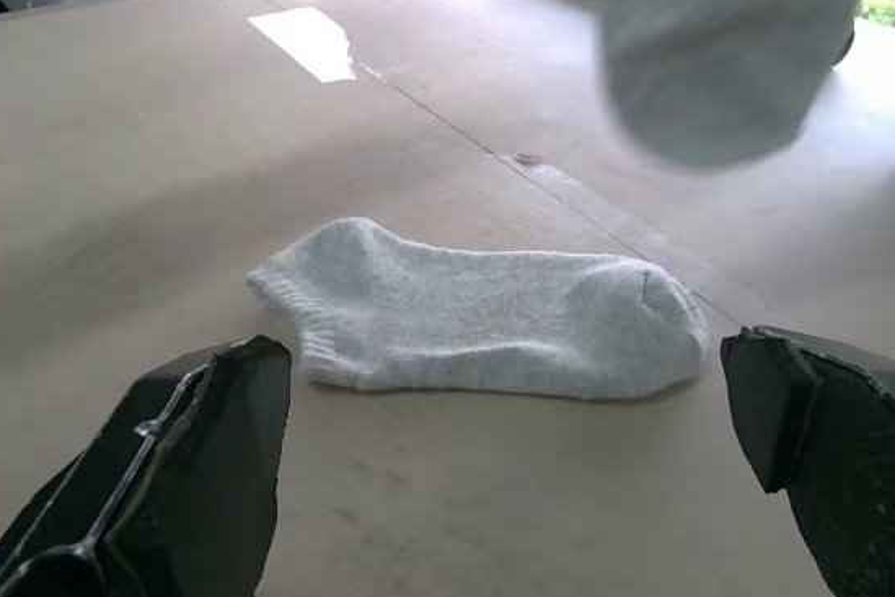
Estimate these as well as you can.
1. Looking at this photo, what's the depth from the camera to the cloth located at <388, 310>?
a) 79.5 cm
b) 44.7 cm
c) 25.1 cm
c
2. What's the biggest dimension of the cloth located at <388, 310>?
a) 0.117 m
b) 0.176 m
b
